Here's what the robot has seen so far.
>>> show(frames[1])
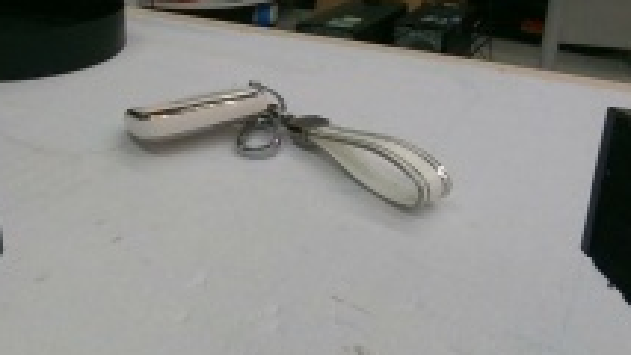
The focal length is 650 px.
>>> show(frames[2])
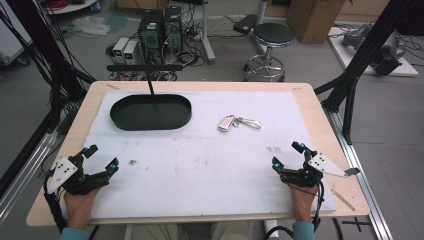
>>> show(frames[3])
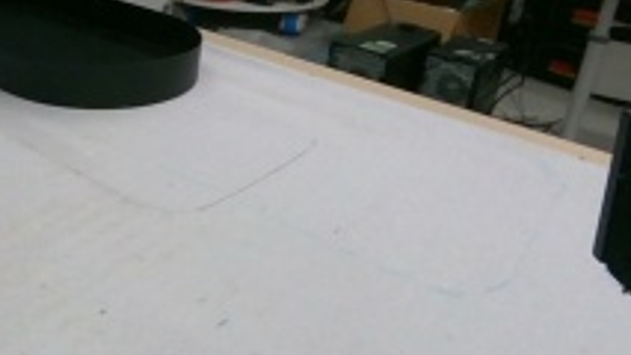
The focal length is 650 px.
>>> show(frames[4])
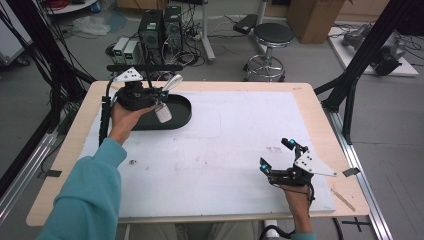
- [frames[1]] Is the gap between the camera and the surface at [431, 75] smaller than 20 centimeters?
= no
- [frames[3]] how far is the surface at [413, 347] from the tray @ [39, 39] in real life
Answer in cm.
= 39.6
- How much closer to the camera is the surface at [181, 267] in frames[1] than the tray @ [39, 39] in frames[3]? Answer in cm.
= 27.0
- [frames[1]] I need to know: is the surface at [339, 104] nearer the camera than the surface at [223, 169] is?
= no
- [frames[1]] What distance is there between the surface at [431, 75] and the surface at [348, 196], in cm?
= 16.7
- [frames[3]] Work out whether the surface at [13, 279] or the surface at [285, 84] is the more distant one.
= surface at [285, 84]
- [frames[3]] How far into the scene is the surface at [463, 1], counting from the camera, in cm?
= 275.9
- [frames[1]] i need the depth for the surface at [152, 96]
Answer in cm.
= 36.9
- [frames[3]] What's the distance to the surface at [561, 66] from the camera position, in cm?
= 268.1
